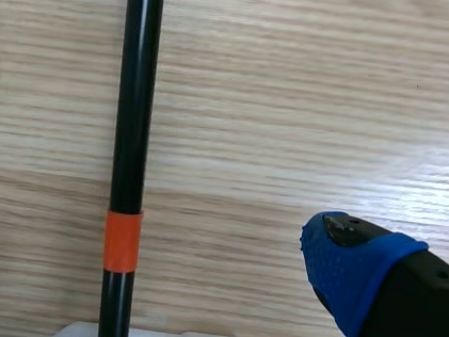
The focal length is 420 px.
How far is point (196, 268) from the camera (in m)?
0.181
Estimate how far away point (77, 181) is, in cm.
16.7
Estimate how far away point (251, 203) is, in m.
0.173
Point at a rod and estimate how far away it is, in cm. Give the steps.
Pixel: (130, 149)
Edge pixels: (109, 206), (141, 209)
Size in the image = √((141 − 109)² + (209 − 206)²) = 32 px
Physical size ≈ 1.1 cm
Depth = focal length × physical size / size in the image = 420 × 1.1 / 32 = 14.4 cm
